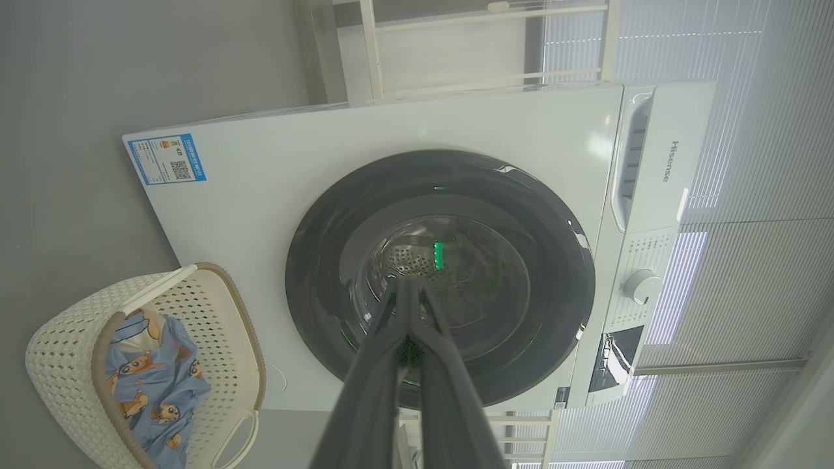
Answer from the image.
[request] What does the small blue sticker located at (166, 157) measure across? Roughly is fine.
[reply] 7 cm
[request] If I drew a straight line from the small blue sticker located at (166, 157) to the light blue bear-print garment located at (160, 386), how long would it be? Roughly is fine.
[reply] 32 cm
